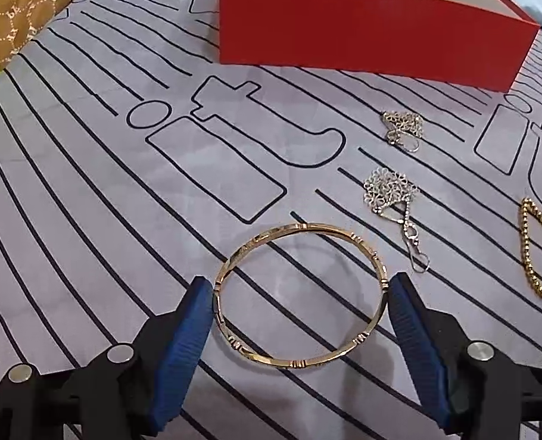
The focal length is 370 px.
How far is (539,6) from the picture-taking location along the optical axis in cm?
33.0

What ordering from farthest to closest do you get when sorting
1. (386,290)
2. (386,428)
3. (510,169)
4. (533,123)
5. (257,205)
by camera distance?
(533,123) > (510,169) > (257,205) > (386,290) > (386,428)

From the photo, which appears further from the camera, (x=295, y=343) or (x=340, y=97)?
(x=340, y=97)

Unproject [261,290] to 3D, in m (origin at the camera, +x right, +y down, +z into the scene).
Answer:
(-0.004, 0.028, 0.143)

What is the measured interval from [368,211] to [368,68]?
117mm

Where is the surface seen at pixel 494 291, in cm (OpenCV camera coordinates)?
(10.3, 3.6, 14.5)

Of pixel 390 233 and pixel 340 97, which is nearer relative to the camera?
pixel 390 233

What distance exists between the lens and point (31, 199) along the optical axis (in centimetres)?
15.6

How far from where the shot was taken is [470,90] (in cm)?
23.0

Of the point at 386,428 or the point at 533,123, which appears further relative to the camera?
the point at 533,123

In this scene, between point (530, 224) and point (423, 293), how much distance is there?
0.09 meters

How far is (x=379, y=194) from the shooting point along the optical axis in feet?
0.56

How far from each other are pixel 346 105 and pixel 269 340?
0.14m

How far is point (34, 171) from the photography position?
0.17 meters

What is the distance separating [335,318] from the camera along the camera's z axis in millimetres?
138

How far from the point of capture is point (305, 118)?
0.652ft

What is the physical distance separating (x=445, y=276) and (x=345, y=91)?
0.421 feet

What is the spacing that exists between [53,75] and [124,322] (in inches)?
7.36

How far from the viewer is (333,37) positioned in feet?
0.68

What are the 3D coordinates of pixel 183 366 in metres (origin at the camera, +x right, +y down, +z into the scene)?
(-0.023, 0.039, 0.090)

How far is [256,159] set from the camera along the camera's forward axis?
180 mm

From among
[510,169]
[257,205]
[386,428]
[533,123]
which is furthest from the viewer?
[533,123]

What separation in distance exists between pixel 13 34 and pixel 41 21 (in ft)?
0.12
